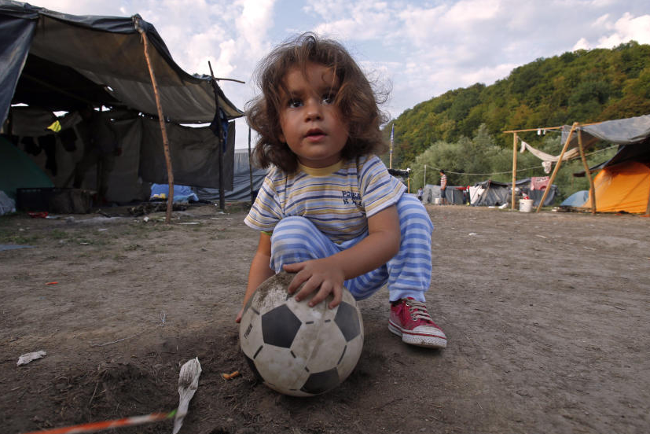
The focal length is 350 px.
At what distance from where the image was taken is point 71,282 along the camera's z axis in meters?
2.32

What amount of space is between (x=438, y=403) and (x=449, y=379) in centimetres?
17

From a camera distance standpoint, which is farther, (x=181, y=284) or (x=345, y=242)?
(x=181, y=284)

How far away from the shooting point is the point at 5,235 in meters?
4.03

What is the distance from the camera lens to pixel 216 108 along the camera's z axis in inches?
338

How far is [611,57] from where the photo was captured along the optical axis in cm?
4261

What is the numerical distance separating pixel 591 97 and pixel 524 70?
13398 millimetres

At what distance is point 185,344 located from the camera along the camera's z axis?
4.89 ft

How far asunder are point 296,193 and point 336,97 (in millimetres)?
461

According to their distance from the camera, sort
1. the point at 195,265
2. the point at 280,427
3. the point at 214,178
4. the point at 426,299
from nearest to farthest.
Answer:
the point at 280,427, the point at 426,299, the point at 195,265, the point at 214,178

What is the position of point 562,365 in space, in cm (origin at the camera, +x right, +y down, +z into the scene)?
(92, 58, 140)

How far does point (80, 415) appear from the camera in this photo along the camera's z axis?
996 mm

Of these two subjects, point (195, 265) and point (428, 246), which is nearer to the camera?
point (428, 246)

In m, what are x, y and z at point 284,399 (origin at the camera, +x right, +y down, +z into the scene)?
(-0.14, 0.61, 1.17)

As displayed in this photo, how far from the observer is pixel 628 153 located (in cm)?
974

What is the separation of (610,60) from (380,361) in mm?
55661

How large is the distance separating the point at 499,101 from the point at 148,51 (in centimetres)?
5419

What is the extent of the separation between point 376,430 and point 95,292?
1.93m

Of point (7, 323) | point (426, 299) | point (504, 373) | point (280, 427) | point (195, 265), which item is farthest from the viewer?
point (195, 265)

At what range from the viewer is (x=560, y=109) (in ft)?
132

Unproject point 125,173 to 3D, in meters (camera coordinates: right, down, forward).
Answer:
(-5.29, -1.15, 9.06)

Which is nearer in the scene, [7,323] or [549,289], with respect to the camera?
[7,323]

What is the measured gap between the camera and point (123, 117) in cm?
896
